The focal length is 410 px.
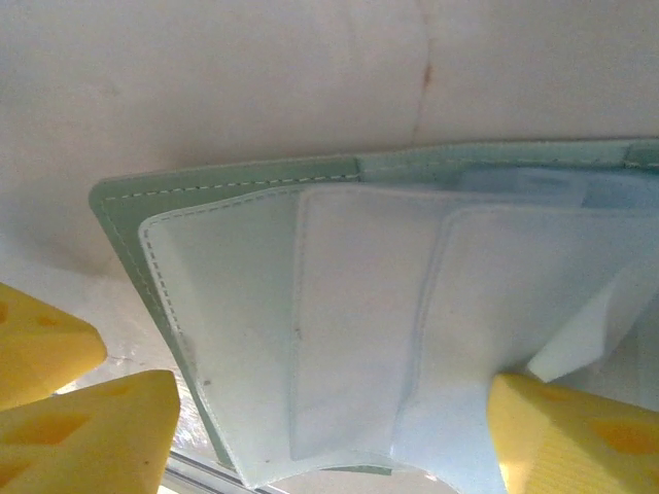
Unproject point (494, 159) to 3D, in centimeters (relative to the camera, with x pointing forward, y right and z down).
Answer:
(6.9, 2.9, -1.5)

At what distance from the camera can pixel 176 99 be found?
91 millimetres

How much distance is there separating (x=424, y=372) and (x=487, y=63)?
6.7 centimetres

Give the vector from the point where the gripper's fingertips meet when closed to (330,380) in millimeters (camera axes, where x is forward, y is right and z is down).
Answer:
(10, -1, 1)

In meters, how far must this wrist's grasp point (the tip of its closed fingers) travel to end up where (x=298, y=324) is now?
0.017

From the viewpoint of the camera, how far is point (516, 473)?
0.268ft

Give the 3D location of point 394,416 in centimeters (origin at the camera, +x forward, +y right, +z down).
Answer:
(10.8, 1.8, 4.5)

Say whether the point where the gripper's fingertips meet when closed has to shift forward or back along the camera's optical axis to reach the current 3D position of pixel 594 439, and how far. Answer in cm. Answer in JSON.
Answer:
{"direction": "back", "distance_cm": 3.1}

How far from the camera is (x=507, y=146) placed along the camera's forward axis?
0.068 m

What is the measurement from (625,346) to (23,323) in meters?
0.148

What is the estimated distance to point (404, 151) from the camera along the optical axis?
0.247 feet

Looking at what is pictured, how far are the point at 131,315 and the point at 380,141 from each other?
127 mm

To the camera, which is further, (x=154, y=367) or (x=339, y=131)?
(x=154, y=367)

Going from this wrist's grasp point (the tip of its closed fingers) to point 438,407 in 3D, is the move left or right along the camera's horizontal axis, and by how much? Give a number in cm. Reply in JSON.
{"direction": "right", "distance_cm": 2.6}

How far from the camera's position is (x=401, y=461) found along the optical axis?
12.0cm

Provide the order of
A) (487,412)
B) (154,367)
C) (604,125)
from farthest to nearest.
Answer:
1. (154,367)
2. (487,412)
3. (604,125)

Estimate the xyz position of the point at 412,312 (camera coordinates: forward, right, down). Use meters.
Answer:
(0.087, 0.018, 0.014)

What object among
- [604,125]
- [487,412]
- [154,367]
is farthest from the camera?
[154,367]

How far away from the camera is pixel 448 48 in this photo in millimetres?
64

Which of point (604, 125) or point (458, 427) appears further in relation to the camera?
point (458, 427)

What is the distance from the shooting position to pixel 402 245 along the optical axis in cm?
7.9

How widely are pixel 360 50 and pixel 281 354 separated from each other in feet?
0.234

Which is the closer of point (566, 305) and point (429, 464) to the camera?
point (566, 305)

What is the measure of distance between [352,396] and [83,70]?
0.105m

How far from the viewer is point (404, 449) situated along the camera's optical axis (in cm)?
11.5

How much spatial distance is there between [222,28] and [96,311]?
137mm

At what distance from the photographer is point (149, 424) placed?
0.266ft
